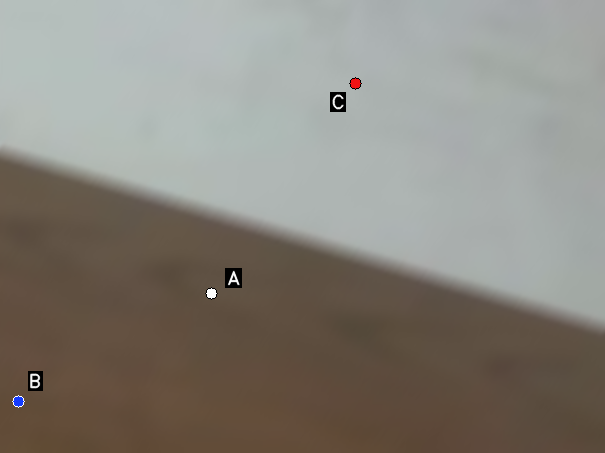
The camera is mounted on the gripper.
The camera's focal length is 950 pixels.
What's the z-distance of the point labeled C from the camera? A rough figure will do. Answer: About 60 cm.
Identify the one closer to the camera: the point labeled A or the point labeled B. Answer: The point labeled B.
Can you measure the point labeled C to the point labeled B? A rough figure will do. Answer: About 31 cm.
